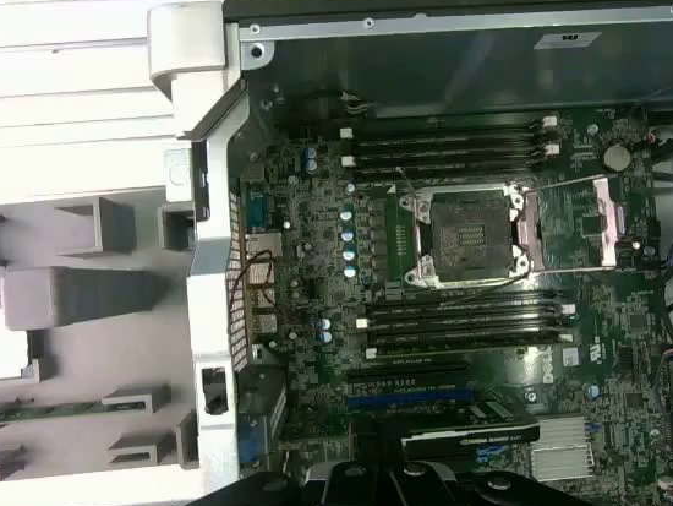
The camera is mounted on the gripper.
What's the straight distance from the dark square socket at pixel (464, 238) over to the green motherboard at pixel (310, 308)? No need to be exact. 12 centimeters
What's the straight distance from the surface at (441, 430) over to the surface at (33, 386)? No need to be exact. 30 centimeters
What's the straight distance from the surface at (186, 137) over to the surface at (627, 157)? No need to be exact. 32 centimeters
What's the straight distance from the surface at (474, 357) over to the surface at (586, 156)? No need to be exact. 17 centimeters
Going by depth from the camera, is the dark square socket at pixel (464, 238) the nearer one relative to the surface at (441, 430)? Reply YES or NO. NO
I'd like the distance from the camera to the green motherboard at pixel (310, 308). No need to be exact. 36 centimeters
